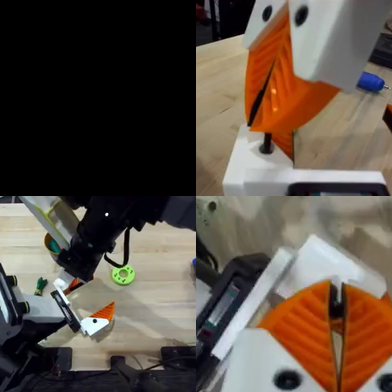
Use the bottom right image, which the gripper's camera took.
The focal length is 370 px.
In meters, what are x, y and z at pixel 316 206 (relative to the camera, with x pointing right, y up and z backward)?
(0.022, 0.088, -0.376)

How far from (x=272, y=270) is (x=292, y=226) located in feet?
0.657

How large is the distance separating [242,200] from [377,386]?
0.318m

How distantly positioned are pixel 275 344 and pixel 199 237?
300 mm

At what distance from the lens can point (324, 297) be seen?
165 millimetres

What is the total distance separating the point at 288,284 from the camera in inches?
8.05

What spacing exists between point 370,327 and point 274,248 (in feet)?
0.867

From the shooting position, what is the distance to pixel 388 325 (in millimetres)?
142

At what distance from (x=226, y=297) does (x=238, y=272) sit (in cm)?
1.5

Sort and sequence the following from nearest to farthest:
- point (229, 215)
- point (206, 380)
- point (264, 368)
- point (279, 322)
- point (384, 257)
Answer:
point (264, 368), point (279, 322), point (206, 380), point (384, 257), point (229, 215)

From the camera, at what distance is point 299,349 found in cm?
13.4

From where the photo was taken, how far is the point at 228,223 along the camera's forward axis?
0.405 m

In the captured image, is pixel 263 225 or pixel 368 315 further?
pixel 263 225

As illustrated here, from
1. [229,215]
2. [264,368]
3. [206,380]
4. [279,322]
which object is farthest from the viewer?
[229,215]

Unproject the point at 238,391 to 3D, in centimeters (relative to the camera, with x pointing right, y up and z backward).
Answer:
(-1.6, -2.9, -11.5)

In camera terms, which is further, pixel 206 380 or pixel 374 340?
pixel 206 380

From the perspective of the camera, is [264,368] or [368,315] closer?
[264,368]

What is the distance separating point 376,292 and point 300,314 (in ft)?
0.237

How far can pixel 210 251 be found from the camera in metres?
0.417

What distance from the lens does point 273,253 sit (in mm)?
398

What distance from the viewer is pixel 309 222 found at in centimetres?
38.1

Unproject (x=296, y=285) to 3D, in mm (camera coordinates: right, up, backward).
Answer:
(2, 5, -203)

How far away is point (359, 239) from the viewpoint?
14.57 inches
